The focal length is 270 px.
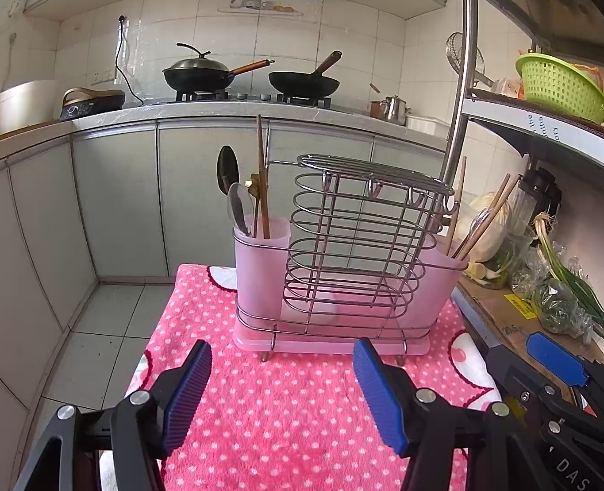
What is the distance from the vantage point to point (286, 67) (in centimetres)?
125.9

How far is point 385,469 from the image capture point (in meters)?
0.20

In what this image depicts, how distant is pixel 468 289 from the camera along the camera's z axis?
0.49 m

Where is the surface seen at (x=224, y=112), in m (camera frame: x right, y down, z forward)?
(-0.255, -0.458, 0.826)

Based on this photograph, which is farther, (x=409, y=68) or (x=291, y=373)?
(x=409, y=68)

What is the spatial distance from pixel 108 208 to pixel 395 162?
1173 millimetres

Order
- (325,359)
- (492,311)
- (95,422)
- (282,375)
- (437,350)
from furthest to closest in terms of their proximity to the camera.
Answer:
1. (492,311)
2. (437,350)
3. (325,359)
4. (282,375)
5. (95,422)

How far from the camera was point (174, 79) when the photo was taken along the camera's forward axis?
913 mm

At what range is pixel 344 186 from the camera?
1.05 meters

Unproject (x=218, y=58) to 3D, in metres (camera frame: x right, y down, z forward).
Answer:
(-0.418, -1.017, 1.159)

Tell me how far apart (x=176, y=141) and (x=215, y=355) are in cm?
80.7

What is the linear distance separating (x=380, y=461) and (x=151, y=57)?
69.52 inches

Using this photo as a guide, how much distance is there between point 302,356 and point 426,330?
171mm

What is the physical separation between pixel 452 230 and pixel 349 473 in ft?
1.00

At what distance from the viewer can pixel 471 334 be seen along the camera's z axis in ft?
1.54

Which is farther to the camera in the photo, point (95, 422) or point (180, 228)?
point (180, 228)

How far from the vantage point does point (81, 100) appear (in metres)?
0.67

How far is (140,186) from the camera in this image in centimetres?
88.5

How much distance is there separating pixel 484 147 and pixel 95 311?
1726 mm

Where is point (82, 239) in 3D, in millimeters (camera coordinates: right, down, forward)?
(-934, -53, 894)

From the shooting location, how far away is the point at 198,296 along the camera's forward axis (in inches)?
15.58

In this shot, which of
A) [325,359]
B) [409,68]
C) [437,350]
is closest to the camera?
[325,359]

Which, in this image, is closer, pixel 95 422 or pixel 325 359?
pixel 95 422
